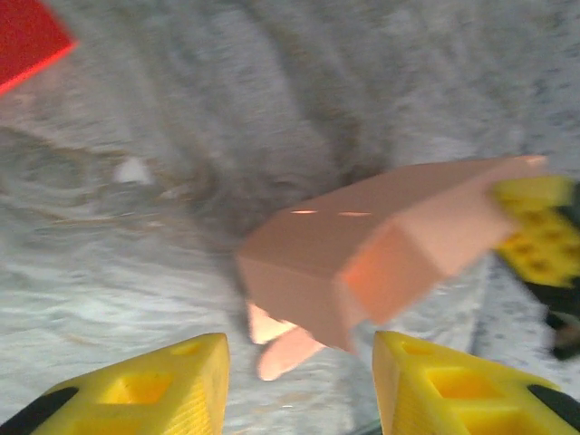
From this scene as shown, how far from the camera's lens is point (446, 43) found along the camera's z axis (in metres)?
0.398

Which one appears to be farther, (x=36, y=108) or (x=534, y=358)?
(x=534, y=358)

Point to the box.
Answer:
[362, 254]

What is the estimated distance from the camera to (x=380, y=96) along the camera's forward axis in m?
0.349

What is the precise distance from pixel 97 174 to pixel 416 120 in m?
0.322

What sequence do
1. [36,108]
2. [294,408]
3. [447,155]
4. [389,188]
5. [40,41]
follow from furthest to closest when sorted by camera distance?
1. [447,155]
2. [294,408]
3. [389,188]
4. [36,108]
5. [40,41]

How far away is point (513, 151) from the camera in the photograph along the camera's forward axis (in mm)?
566

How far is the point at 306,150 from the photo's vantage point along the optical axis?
0.307 metres

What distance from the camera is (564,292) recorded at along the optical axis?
0.192m

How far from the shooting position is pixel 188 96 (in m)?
0.236

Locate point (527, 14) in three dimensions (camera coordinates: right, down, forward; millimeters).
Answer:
(333, -291, 503)

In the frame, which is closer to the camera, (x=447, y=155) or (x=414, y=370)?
(x=414, y=370)

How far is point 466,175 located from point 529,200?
4.2 cm

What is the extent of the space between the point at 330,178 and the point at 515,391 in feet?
0.914

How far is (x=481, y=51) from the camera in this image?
448 millimetres

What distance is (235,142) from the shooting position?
0.264 m

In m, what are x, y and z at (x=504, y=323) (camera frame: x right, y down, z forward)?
(0.393, 0.198, 0.660)

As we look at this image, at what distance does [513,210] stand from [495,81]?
36.6 cm
